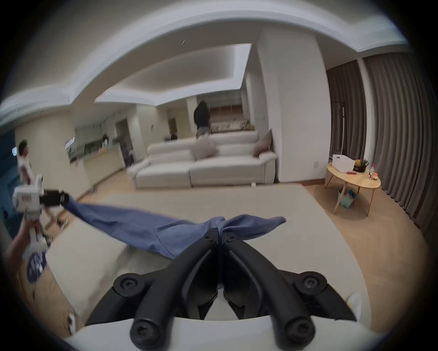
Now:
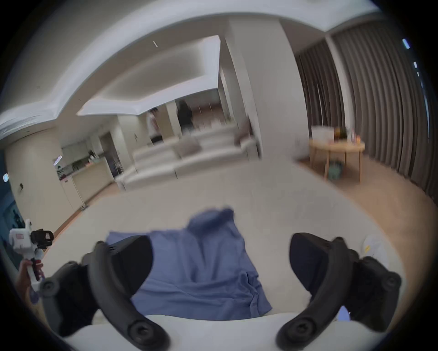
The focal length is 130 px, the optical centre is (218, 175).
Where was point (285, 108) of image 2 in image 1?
[311, 129]
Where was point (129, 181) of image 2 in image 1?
[141, 174]
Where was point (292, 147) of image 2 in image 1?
[310, 168]
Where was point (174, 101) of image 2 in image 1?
[195, 97]
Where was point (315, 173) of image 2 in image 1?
[327, 201]
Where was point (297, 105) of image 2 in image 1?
[322, 127]
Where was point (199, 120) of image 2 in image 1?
[218, 121]
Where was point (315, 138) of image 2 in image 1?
[334, 165]
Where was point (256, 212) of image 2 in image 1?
[273, 256]
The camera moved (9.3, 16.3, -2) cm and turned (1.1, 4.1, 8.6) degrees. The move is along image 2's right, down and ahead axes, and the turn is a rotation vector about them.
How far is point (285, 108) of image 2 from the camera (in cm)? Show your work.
Same point in image 1: (311, 129)
Lens distortion: too large to triangulate
Estimated depth ≈ 146.1 cm
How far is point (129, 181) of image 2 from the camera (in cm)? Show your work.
Same point in image 1: (141, 174)
Lens distortion: too large to triangulate
Estimated depth ≈ 204.3 cm
